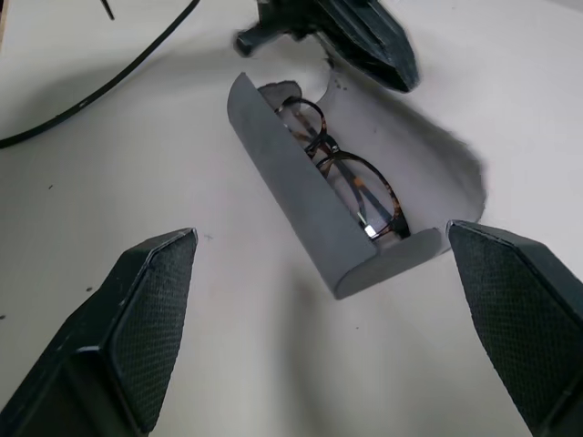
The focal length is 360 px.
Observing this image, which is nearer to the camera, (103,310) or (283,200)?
(103,310)

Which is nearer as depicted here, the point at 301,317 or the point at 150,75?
the point at 301,317

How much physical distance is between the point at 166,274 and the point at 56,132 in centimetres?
24.1

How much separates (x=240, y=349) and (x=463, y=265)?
9.5 cm

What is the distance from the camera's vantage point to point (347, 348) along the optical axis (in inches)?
5.86

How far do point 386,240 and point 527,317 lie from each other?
10.6 cm

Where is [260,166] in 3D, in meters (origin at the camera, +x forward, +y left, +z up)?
(0.216, 0.016, 0.031)

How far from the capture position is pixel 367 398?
0.134 m

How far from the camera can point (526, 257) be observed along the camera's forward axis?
0.070 metres

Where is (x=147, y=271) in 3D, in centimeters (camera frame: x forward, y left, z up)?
(6.9, 2.7, -1.0)

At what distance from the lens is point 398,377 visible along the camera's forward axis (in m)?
0.137

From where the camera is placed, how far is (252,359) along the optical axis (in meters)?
0.146

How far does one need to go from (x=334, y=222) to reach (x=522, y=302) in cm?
10.0

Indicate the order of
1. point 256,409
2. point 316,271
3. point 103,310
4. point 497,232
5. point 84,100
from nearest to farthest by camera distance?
point 103,310, point 497,232, point 256,409, point 316,271, point 84,100

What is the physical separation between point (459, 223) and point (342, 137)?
0.160 metres

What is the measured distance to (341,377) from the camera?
0.141m

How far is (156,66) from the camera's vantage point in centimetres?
31.2

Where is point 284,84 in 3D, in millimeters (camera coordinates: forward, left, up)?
(248, 2, 92)

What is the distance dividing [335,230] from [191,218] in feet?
0.275

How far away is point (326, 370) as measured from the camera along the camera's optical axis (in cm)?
14.3

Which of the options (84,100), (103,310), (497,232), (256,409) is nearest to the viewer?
(103,310)

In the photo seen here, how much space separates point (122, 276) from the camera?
2.65 inches

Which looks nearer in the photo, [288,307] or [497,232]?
[497,232]
